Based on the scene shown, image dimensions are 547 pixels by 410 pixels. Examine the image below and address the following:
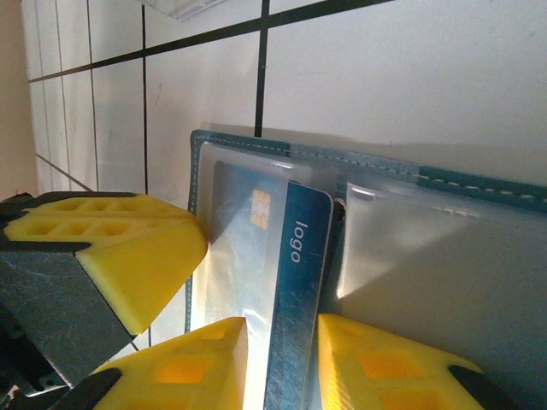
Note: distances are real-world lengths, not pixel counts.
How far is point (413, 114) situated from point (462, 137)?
0.012 m

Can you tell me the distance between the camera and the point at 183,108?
155mm

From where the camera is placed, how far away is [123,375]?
62 mm

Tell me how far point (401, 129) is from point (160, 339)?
193 millimetres

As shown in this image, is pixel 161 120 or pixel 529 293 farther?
pixel 161 120

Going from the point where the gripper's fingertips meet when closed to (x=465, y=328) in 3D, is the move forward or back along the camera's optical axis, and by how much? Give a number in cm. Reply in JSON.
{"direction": "back", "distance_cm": 1.9}

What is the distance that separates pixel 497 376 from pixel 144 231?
0.101 metres

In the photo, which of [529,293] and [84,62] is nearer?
[529,293]

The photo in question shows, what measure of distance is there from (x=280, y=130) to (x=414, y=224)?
0.052 meters

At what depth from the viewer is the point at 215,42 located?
13.0cm

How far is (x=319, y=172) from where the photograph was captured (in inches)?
3.52

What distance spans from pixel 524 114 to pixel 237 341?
0.241 ft

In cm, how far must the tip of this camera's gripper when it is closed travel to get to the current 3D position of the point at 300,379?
1.8

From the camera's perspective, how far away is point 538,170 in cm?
6.1

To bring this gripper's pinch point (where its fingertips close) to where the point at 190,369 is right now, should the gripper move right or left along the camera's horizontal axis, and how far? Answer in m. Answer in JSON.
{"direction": "left", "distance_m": 0.020}

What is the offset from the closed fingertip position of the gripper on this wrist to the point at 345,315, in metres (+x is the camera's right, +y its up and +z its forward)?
(0.019, 0.003, 0.005)

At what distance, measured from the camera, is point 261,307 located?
0.356 ft

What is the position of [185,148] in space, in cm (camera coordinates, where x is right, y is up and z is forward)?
(-4.1, 2.8, 15.8)

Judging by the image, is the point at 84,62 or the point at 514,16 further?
the point at 84,62

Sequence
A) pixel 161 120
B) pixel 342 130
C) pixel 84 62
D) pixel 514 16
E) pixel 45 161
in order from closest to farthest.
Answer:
pixel 514 16
pixel 342 130
pixel 161 120
pixel 84 62
pixel 45 161

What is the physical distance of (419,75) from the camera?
75 millimetres

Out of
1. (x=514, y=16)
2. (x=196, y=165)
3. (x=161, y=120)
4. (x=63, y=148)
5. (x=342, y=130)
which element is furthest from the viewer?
(x=63, y=148)

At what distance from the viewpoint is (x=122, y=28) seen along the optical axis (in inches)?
7.80

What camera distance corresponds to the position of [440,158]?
74mm

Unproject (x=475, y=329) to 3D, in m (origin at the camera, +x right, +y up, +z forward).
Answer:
(0.044, -0.026, 0.072)

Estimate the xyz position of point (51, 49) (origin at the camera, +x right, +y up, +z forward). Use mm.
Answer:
(-224, 161, 337)

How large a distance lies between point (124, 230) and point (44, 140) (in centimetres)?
41.0
